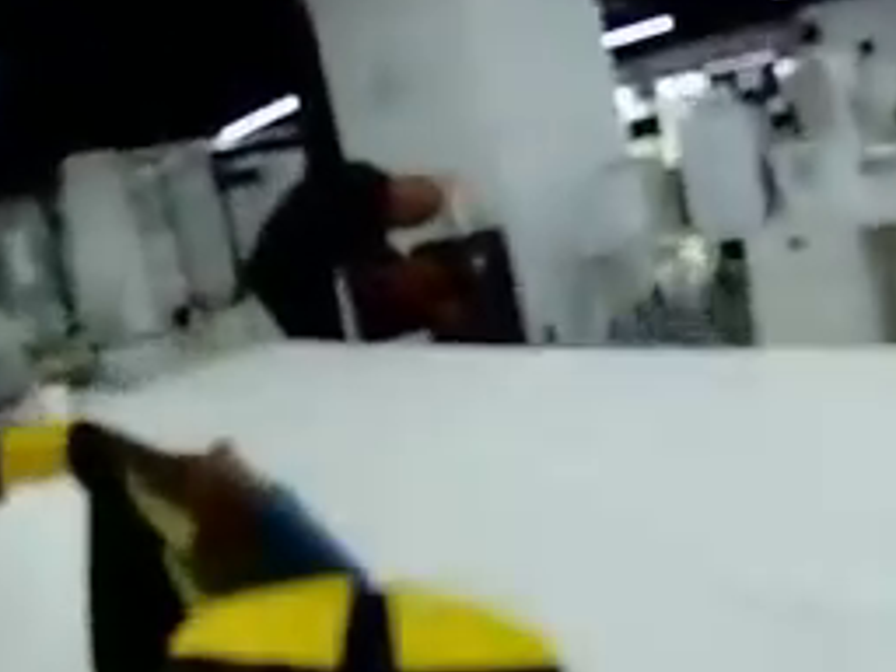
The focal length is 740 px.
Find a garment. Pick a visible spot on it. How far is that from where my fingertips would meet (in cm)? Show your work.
Where the fingertips would meet: at (411, 539), depth ≈ 12.8 cm
Garment: at (330, 225), depth ≈ 276.4 cm
Forward = object depth - fingertip depth = 276.4 - 12.8 = 263.6 cm
Right of the fingertips ≈ -8.6 cm
Down from the fingertips ≈ -10.8 cm
Straight-line distance = sqrt(forward^2 + right^2 + down^2) = sqrt(263.6^2 + (-8.6)^2 + (-10.8)^2) = 264.0 cm
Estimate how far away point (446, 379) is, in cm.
133.3
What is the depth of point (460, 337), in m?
2.931
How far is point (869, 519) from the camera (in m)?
0.496
